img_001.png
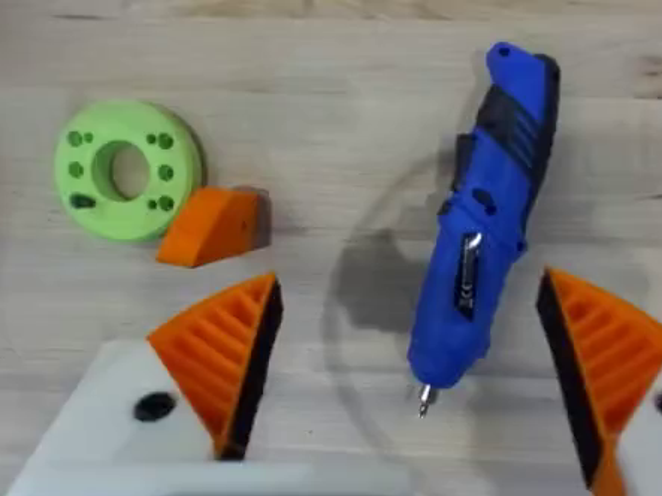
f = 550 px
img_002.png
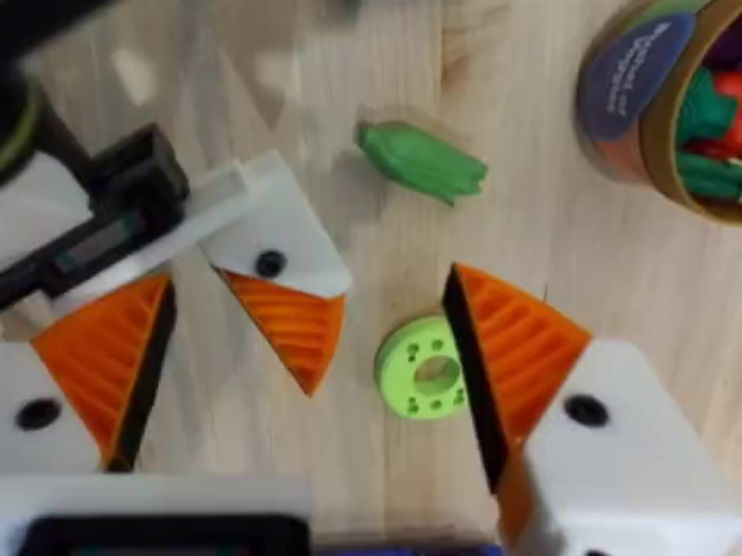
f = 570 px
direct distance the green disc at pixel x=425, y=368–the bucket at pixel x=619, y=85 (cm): 24.3
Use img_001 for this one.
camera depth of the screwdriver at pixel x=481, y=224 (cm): 31.0
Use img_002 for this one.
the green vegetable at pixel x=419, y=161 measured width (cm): 3.6
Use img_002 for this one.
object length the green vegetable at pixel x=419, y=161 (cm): 9.0
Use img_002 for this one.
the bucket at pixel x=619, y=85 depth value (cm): 34.2
